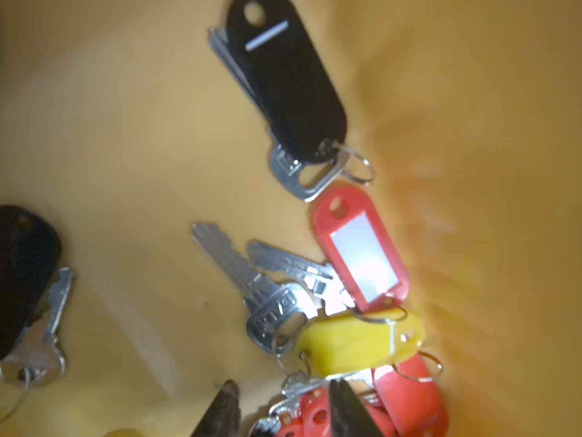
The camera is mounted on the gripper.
Which direction and how far sideways to align the fingertips with the red-tagged key seen at 351,233? Right: 0.023 m.
what's the side-to-side gap from the fingers to the silver key seen at 274,301 Left: 0.003 m.
What is the Euclidean distance from the gripper fingertips to the black-tagged key seen at 271,50? 0.103 m.
In the wrist-mounted camera's picture, how far above or below the tool's aim does the red-tagged key seen at 351,233 appear? Up: 0.049 m.
Tool tip moves 0.031 m along its heading. Still short of the silver key seen at 274,301 afterwards? No.
Approach-axis distance from fingertips to the red-tagged key seen at 351,233, please. 0.019 m.
